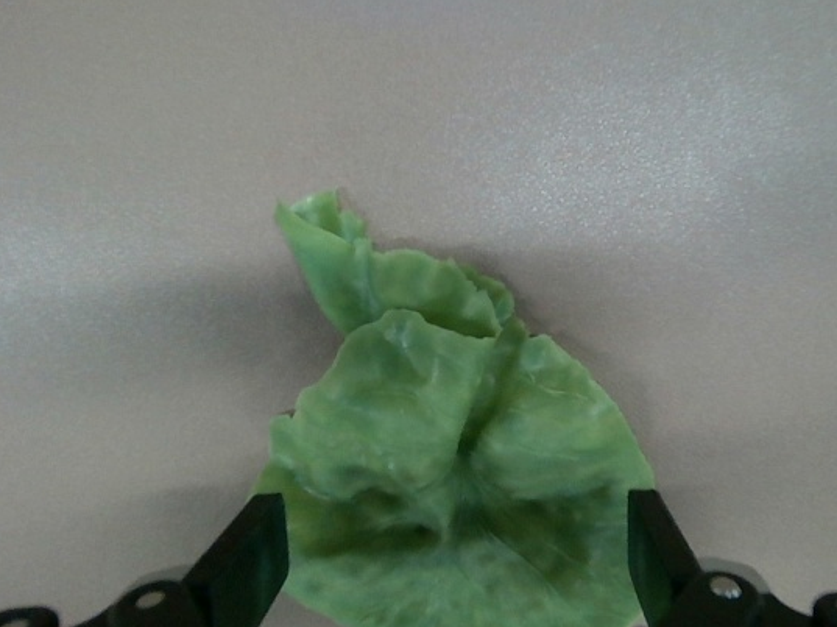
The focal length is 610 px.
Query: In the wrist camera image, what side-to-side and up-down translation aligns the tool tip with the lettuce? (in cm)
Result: 0.0 centimeters left; 0.9 centimeters up
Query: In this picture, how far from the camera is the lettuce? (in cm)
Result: 16.5 centimeters
